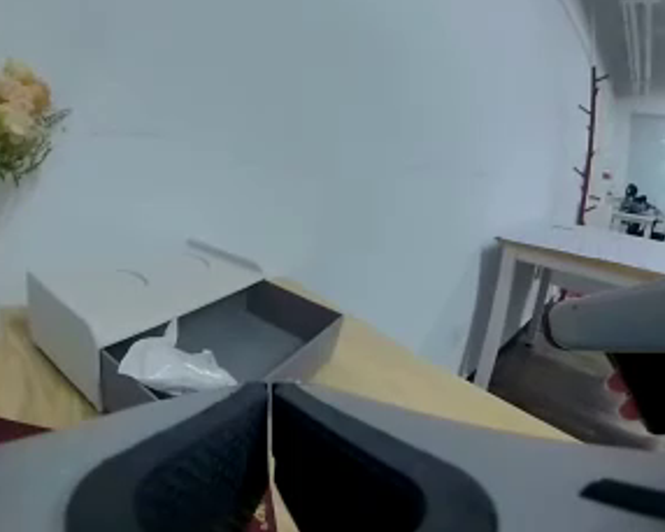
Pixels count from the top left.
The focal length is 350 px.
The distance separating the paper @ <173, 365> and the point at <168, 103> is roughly 13.7 inches.
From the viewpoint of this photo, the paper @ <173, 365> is 9.6 inches away.
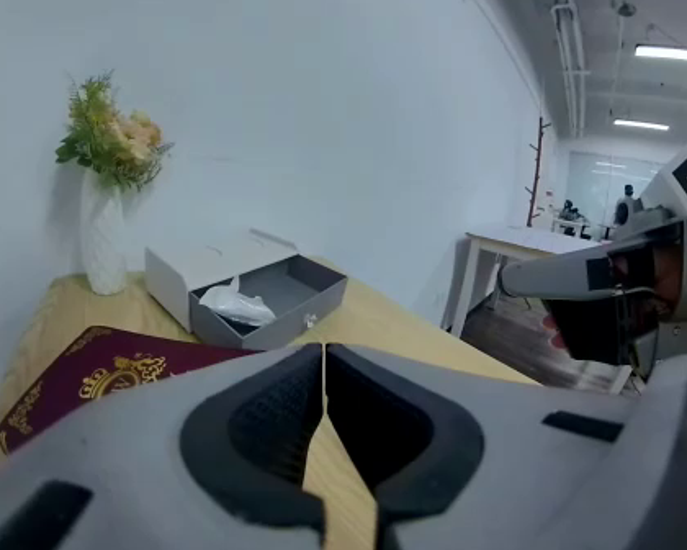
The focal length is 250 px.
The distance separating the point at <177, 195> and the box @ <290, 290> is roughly 11.2 inches.
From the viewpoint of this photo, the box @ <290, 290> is 17.9 inches away.
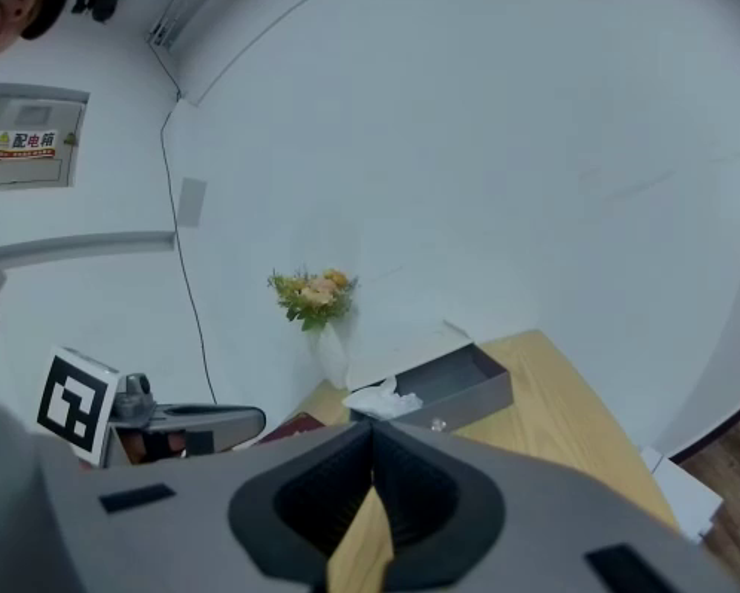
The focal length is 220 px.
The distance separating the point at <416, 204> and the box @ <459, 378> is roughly 14.9 inches.
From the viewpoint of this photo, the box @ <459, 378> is 14.8 inches away.
